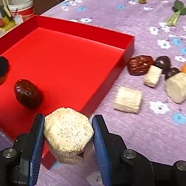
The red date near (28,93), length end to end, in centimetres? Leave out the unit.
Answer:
4.7
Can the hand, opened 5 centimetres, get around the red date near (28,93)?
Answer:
yes
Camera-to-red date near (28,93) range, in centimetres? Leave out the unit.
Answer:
23.1
